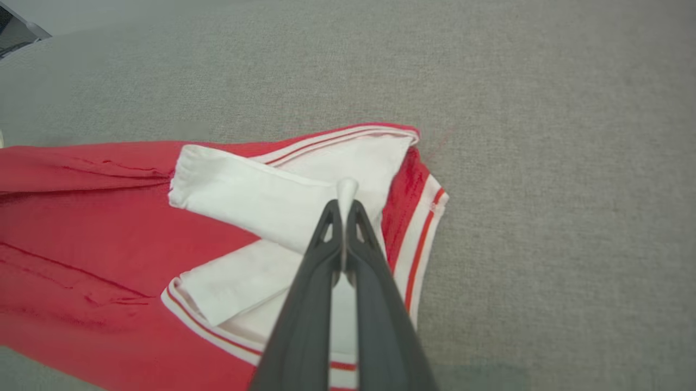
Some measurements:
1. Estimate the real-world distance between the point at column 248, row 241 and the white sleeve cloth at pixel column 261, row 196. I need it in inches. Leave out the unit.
1.7
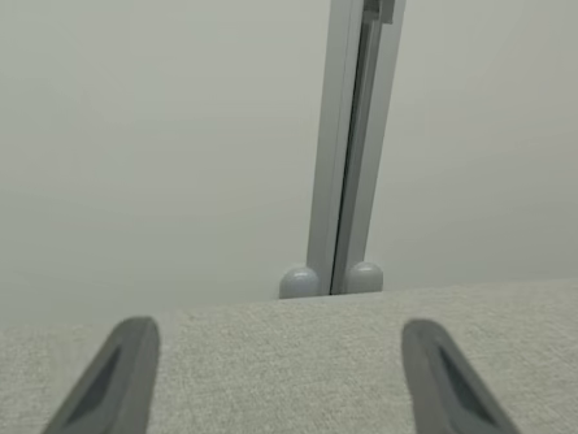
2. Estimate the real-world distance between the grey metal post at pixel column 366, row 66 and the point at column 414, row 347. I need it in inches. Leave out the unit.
20.2
